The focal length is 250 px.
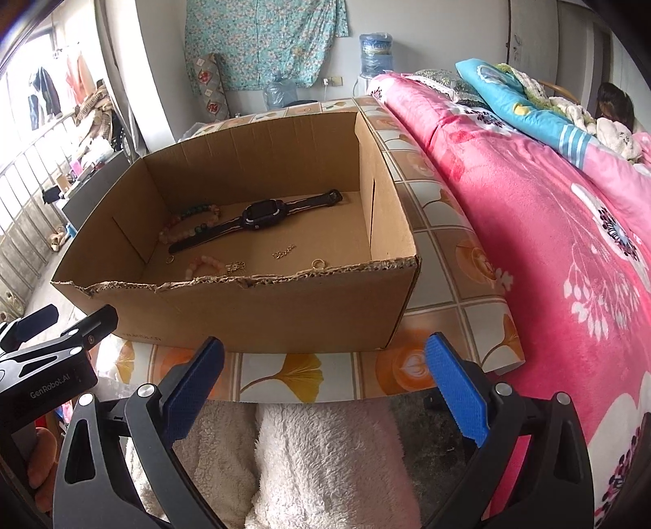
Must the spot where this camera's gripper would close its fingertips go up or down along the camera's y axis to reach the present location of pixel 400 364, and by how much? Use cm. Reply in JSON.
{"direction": "down", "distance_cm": 4.0}

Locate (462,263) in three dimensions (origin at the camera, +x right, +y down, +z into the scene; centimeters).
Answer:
(14.6, -0.6, 23.3)

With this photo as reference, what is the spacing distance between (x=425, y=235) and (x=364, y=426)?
0.207 meters

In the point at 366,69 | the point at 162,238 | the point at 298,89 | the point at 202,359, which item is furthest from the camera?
the point at 298,89

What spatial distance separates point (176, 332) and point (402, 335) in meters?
0.186

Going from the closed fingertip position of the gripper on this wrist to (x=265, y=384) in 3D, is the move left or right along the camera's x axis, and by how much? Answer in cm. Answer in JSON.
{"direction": "left", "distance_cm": 4.8}

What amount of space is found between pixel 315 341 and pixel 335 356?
0.109ft

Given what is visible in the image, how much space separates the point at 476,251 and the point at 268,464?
311mm

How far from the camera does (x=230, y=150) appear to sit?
0.896 feet

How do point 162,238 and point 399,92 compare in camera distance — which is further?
point 399,92

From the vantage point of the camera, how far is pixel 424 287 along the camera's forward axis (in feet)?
0.735

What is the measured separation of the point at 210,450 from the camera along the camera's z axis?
18.9 centimetres

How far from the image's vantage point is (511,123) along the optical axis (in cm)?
43.5

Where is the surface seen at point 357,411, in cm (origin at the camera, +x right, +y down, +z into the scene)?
(3.2, 12.9, 20.1)

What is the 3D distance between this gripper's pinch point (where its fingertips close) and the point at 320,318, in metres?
0.016

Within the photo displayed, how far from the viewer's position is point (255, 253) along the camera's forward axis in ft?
0.897

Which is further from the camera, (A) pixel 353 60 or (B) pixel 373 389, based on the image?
(A) pixel 353 60

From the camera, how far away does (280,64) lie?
153.1 centimetres

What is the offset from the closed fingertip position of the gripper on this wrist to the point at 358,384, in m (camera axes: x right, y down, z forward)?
(0.027, 0.053, 0.050)

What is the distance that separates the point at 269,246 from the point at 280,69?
6.874 ft

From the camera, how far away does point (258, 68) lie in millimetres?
1535

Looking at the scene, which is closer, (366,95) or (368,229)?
(368,229)

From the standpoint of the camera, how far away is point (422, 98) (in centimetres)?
50.0

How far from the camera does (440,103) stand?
1.563 feet

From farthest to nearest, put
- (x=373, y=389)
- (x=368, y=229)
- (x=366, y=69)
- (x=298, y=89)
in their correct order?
(x=298, y=89) > (x=366, y=69) > (x=368, y=229) > (x=373, y=389)

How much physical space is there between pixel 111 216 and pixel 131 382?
0.189 m

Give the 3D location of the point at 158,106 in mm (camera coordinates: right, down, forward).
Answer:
(-1171, -1163, 1213)
